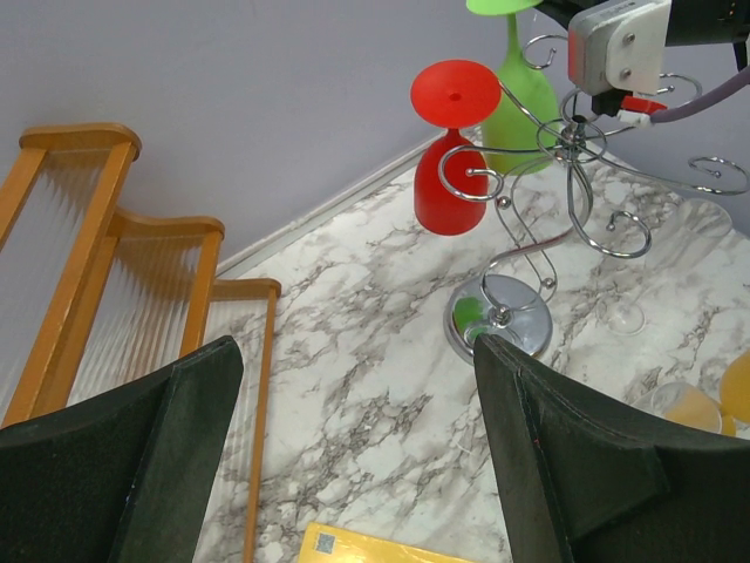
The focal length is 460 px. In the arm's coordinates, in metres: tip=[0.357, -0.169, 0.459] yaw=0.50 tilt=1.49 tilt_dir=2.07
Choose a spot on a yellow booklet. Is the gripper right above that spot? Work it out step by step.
Yellow booklet: pixel (326, 544)
Where the gripper would land: (381, 531)
Gap right in the image ≈ -0.060 m
Gap up in the image ≈ -0.013 m
Image right, in the arm's axes = (cos(yaw), sin(yaw)) = (cos(0.50), sin(0.50)) = (0.878, 0.479)
Image up, in the arm's axes = (-sin(yaw), cos(yaw)) = (-0.479, 0.878)
Move = gap right × image right + gap up × image up = -0.060 × (0.878, 0.479) + (-0.013) × (-0.479, 0.878) = (-0.046, -0.040) m
Goal = tip + move = (0.357, -0.169) + (-0.046, -0.040) = (0.311, -0.209) m
Length of the move = √((-0.046)² + (-0.040)²) = 0.061 m
Lined up (within 0.02 m)? 0.061 ≥ 0.02, so no
